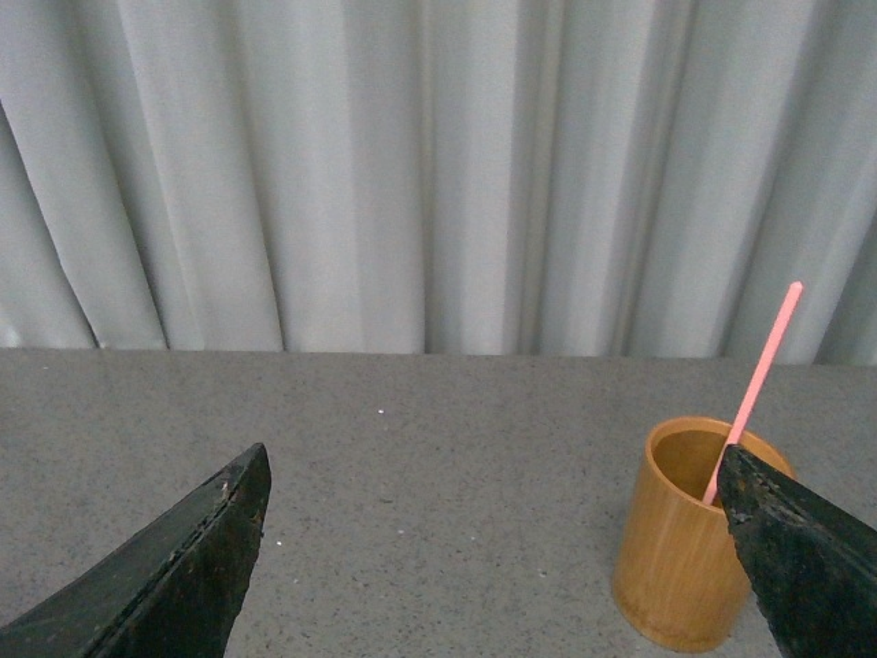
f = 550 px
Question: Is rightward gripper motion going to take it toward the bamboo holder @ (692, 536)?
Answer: Yes.

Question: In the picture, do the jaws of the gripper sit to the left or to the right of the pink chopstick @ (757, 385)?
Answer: Left.

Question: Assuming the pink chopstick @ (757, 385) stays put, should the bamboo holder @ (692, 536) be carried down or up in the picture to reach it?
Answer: Up.

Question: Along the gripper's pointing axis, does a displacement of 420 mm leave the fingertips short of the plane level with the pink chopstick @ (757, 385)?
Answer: No.

